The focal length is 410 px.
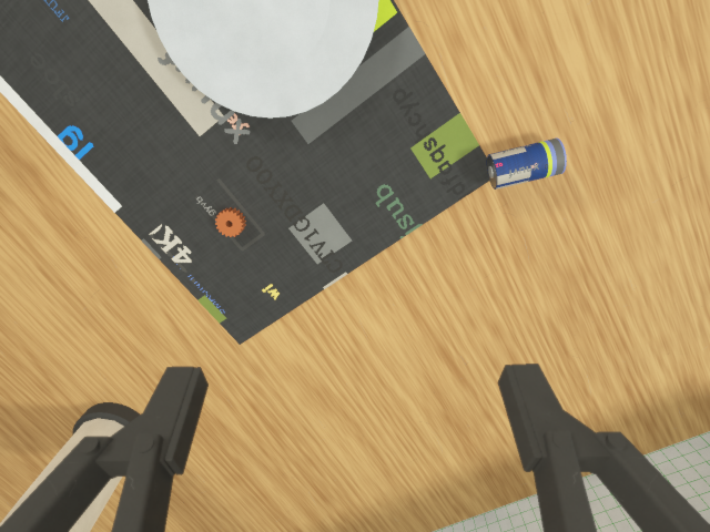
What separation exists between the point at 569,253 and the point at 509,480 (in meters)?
0.32

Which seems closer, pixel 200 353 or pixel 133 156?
pixel 133 156

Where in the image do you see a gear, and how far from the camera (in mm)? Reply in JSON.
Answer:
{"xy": [226, 225], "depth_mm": 416}

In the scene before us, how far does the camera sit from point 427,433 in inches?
20.66

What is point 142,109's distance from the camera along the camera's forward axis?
387 mm

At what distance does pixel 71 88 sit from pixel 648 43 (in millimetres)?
519

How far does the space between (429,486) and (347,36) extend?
0.55 m

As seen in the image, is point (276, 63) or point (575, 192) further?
point (575, 192)

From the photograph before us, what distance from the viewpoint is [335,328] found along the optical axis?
47.1cm

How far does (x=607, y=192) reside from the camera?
1.330 ft

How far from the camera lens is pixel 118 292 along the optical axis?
1.512ft

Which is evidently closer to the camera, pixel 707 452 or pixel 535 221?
pixel 535 221

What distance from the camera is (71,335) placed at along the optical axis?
48.4 cm

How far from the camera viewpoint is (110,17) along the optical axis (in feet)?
1.18

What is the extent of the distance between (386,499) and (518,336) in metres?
0.30

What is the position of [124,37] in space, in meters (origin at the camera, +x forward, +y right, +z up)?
(0.365, -0.204, 0.203)

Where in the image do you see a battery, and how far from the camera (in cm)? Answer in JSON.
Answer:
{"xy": [526, 163], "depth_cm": 36.5}

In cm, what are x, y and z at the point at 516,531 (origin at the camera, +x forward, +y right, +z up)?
(53.2, 20.9, -34.3)

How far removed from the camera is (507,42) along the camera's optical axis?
14.16 inches
